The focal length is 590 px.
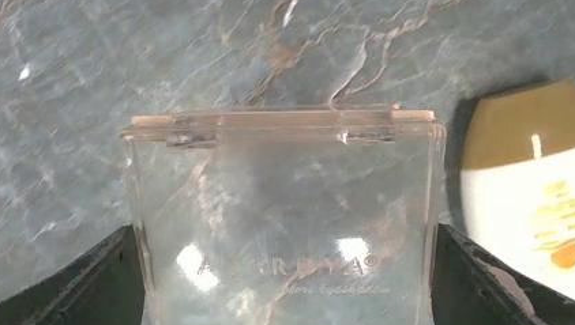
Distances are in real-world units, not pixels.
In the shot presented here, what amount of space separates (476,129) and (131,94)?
0.14m

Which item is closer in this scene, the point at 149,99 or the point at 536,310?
the point at 536,310

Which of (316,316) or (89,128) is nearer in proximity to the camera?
(316,316)

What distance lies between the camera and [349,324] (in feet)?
0.47

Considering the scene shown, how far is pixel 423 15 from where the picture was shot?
23.1 cm

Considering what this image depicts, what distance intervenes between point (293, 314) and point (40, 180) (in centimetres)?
15.2

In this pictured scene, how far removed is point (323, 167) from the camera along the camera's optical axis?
0.13 metres

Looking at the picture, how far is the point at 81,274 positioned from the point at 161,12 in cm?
15.1

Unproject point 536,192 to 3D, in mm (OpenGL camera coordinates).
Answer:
(90, -11, -212)

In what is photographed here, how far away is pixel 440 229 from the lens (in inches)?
5.47

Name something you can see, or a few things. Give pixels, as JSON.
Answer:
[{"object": "clear square palette case", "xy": [282, 193]}]

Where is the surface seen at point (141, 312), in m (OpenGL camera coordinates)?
(-0.034, -0.035, -0.137)

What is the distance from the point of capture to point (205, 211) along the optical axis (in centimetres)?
13.3

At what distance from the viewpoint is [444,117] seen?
0.772ft

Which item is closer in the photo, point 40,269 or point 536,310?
point 536,310

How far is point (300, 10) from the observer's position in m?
0.23

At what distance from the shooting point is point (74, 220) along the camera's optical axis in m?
0.25

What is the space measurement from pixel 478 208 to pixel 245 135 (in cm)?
12.3
